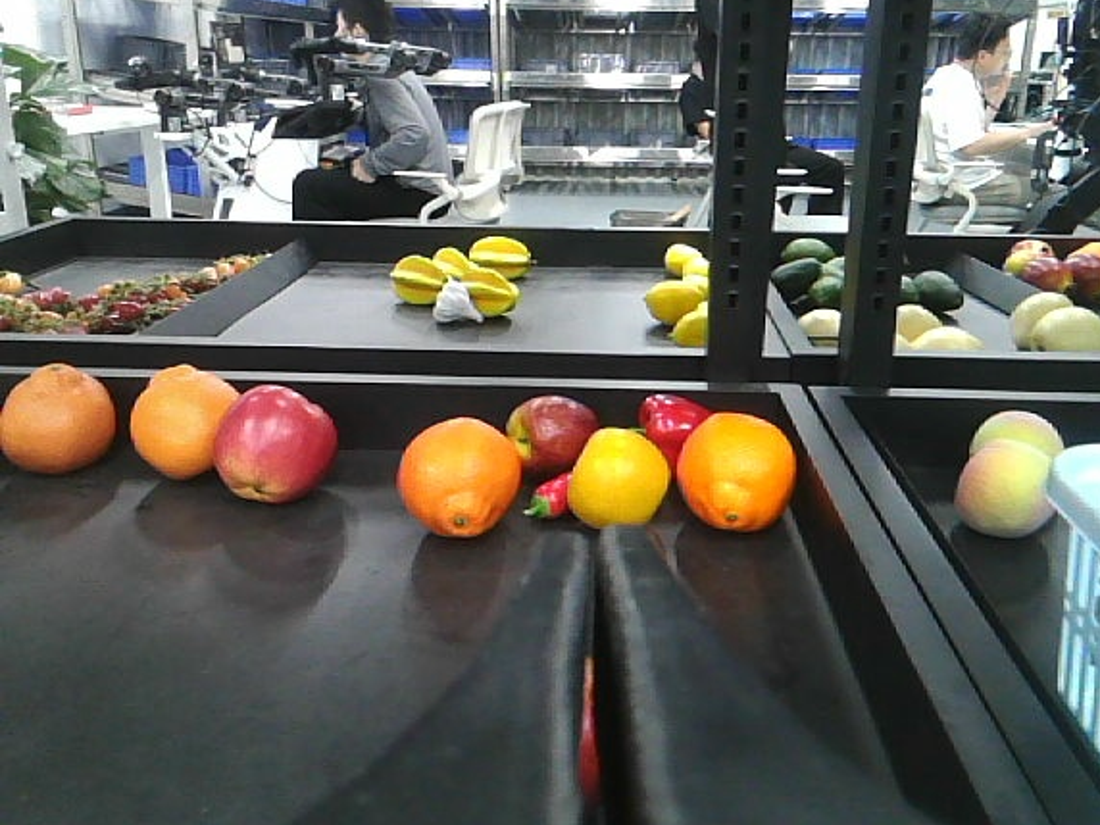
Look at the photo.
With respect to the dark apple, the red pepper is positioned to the right in the frame.
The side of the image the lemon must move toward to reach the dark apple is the left.
